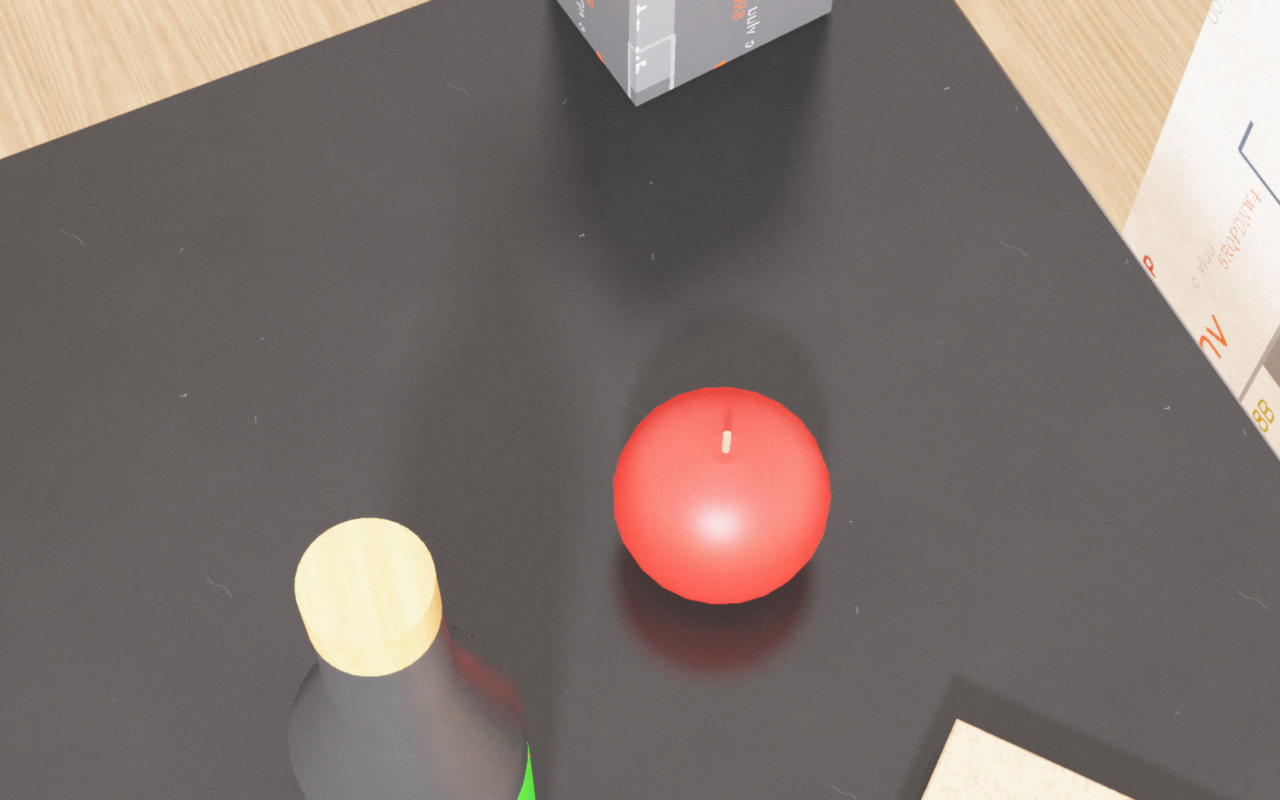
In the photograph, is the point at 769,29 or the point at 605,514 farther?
the point at 769,29

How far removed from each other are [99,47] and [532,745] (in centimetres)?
135.3

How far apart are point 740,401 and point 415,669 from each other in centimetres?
22.5

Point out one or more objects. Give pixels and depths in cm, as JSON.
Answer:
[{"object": "bottle", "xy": [398, 681], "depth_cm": 45.0}]

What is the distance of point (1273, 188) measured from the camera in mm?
1145

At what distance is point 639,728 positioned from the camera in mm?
662

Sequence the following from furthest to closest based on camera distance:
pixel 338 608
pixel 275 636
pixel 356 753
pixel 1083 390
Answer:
1. pixel 1083 390
2. pixel 275 636
3. pixel 356 753
4. pixel 338 608

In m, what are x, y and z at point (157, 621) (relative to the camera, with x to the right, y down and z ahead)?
(-0.161, 0.074, 0.678)

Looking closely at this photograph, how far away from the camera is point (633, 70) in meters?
0.763

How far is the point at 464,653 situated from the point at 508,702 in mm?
25

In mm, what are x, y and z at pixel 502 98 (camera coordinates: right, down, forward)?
(-53, -116, 782)

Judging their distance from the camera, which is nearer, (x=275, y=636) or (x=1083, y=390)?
(x=275, y=636)

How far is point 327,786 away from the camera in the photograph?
0.498 m

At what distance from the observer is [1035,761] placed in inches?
24.93

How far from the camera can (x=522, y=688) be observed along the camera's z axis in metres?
0.668

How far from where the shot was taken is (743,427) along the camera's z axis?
0.642 m

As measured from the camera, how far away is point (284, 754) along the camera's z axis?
65.7cm

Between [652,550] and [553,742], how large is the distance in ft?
0.237
